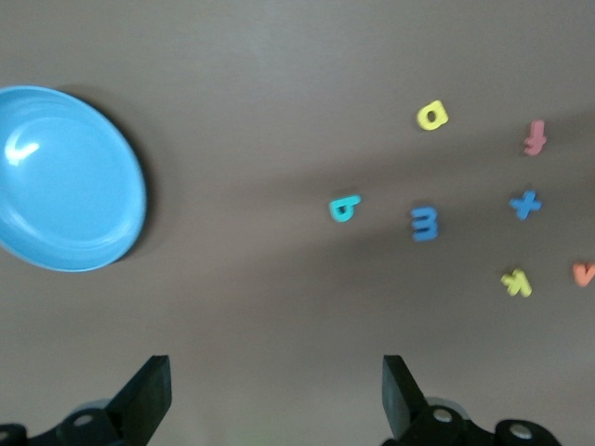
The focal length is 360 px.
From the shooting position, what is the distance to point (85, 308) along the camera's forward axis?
453 millimetres

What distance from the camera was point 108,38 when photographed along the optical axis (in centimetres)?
34.6

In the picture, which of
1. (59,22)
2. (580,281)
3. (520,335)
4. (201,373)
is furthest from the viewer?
(201,373)

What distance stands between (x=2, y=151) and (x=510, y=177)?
540mm

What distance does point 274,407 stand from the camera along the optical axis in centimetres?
49.4

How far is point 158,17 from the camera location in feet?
1.107

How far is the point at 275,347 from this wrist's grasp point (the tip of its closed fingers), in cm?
31.0

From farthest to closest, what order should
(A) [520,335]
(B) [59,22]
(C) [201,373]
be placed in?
(C) [201,373], (A) [520,335], (B) [59,22]

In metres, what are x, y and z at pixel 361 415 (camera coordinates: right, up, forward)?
(0.083, -0.259, 0.492)

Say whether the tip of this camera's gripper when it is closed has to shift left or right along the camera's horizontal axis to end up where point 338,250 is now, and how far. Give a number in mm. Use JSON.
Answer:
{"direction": "right", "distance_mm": 54}

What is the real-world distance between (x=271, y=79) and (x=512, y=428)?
1.099ft

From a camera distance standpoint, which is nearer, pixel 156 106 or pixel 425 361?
pixel 156 106

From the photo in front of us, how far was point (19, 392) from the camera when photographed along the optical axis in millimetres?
507

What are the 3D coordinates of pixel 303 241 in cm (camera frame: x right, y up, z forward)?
(0.4, -1.6, 40.8)

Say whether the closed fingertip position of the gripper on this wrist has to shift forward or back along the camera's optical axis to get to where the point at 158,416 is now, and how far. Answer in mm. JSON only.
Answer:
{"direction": "back", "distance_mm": 29}

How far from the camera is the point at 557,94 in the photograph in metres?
0.344

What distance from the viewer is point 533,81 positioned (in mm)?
341

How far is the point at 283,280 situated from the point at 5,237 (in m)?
0.315

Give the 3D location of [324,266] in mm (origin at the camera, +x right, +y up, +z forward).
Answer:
(28, -45, 418)

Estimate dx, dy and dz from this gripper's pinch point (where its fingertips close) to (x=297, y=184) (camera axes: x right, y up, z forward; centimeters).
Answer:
(0.8, 10.8, 22.2)

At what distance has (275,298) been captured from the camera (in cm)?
43.5

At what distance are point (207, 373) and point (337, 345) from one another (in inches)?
7.06

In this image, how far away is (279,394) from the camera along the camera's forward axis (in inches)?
19.12

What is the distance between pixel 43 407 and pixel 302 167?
511 mm

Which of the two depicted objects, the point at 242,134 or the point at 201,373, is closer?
the point at 242,134

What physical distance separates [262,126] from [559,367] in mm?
468

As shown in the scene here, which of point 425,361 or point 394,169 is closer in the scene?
point 394,169
